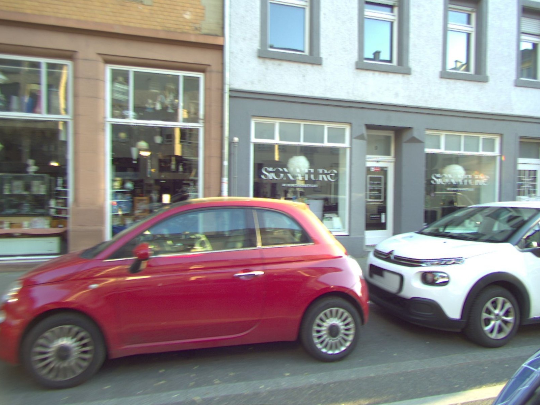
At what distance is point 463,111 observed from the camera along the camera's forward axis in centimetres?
851

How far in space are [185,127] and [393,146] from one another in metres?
5.25

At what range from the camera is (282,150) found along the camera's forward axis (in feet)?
40.5

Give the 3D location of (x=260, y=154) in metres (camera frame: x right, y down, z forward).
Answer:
(-0.37, -1.76, 12.65)

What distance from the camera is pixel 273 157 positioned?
12.8m

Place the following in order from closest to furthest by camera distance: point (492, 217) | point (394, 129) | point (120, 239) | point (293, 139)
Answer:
1. point (120, 239)
2. point (492, 217)
3. point (293, 139)
4. point (394, 129)

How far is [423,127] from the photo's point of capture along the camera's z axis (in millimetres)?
8226

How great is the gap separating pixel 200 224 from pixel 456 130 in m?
7.93

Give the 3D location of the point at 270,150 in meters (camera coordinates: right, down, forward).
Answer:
(0.03, -1.87, 12.36)

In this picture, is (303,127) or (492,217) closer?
(492,217)

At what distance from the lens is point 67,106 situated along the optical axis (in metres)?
6.37

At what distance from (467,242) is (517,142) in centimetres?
901

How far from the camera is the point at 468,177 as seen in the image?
10403mm

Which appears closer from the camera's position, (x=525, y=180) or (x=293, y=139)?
(x=293, y=139)

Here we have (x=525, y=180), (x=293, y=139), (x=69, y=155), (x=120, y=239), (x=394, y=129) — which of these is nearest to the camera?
(x=120, y=239)

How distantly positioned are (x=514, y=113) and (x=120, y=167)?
18.5 metres

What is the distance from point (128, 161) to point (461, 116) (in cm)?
1482

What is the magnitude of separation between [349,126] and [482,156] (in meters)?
4.83

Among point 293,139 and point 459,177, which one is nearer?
point 293,139

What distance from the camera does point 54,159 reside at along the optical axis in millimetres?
6683

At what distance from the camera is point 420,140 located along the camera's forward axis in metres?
8.32

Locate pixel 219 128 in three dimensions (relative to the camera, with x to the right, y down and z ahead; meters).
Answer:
(-1.06, -1.50, 6.97)

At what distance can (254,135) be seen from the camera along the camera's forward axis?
24.0 ft
